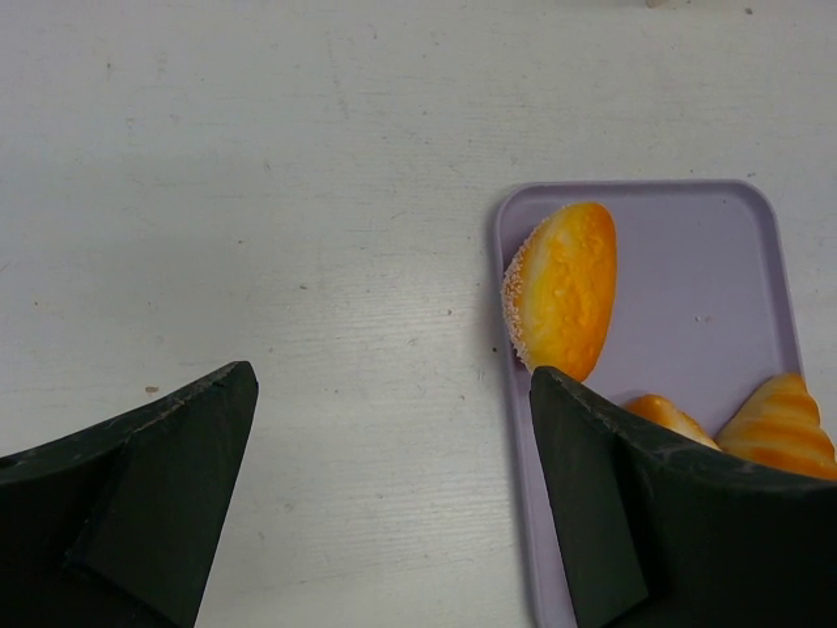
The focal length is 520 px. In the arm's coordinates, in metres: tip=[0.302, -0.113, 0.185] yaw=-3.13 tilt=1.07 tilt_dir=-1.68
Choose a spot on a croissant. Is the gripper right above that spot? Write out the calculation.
Croissant: pixel (774, 431)
Going straight down, the gripper lands at: (342, 391)
Offset right in the picture ≈ 0.276 m
Offset up in the picture ≈ -0.025 m
Picture right, in the arm's axes = (cos(yaw), sin(yaw)) = (cos(-3.13), sin(-3.13)) = (-1.000, -0.012)
Picture up, in the arm's axes = (-sin(yaw), cos(yaw)) = (0.012, -1.000)
Move = offset right × picture right + offset up × picture up = 0.276 × (-1.000, -0.012) + (-0.025) × (0.012, -1.000) = (-0.276, 0.022) m
Target = tip + move = (0.302, -0.113) + (-0.276, 0.022) = (0.026, -0.091) m
Length of the move = √((-0.276)² + 0.022²) = 0.277 m
Lined up (within 0.02 m)? 0.277 ≥ 0.02, so no
